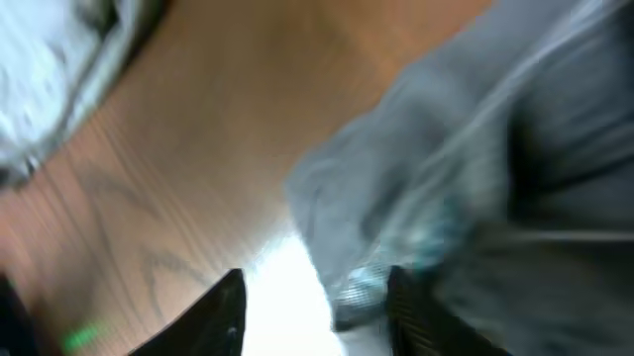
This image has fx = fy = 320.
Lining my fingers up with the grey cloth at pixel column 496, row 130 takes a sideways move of 91 mm to the right.
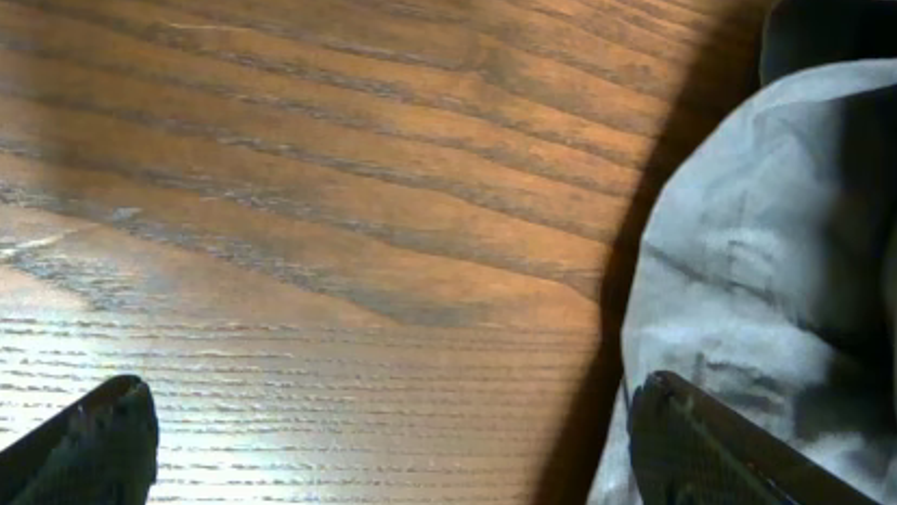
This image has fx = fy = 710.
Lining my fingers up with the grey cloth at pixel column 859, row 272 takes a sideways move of 141 mm to the right.
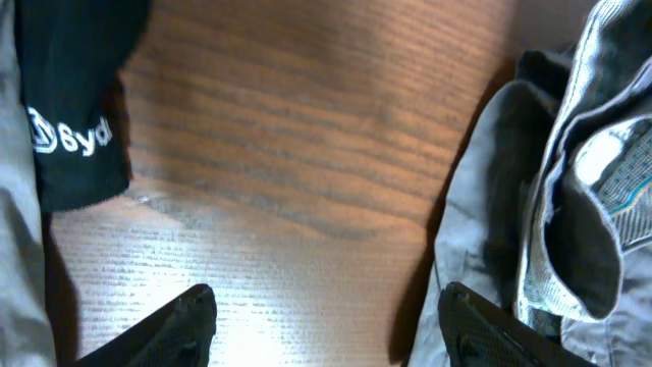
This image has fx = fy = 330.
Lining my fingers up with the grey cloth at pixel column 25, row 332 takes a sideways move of 114 mm to the left.
